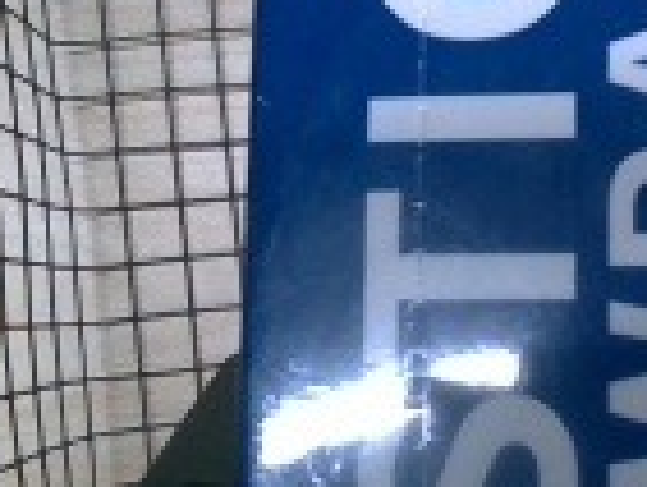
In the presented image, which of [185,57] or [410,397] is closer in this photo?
[410,397]

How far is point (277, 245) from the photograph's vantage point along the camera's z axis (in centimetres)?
7.3

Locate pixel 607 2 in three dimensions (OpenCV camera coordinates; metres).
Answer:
(0.020, -0.017, 0.070)

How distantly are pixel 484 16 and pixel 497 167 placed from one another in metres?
0.01

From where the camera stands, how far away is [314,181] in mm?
73

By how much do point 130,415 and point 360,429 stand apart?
0.595 ft

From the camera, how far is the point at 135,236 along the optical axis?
0.24 metres

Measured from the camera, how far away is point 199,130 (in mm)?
245

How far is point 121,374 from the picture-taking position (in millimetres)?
243

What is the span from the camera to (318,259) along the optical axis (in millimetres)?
72

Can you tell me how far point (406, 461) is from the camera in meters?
0.07

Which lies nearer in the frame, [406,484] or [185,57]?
[406,484]

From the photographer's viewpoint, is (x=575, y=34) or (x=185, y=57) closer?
(x=575, y=34)

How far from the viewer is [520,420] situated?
0.07 meters

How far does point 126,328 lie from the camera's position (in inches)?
9.61

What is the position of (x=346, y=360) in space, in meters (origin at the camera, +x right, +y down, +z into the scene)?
(0.002, 0.008, 0.071)

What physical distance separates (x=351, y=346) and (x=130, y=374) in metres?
0.18

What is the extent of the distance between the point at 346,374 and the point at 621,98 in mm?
27

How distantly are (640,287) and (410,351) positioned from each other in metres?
0.02

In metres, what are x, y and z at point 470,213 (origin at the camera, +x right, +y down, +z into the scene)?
(0.010, -0.002, 0.070)
